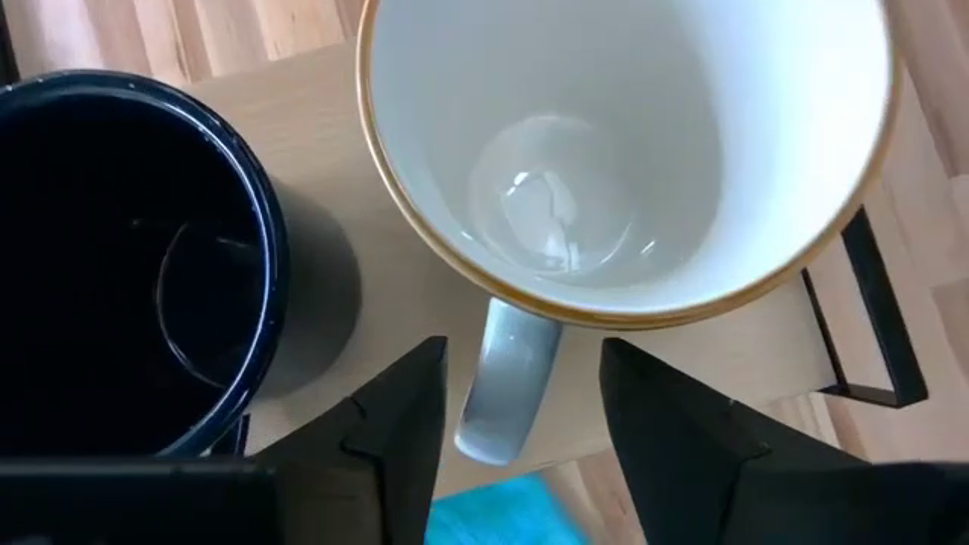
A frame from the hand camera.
Moving straight along its axis, the tool tip reaches the level of the dark blue-black speckled mug at (114,258) after 71 mm.
The end effector points straight at the dark blue-black speckled mug at (114,258) after shifting 147 mm to the left and 1 mm up.
The left/right displacement of the mug handle at (503,380) relative to the tool tip is 7 mm to the left.
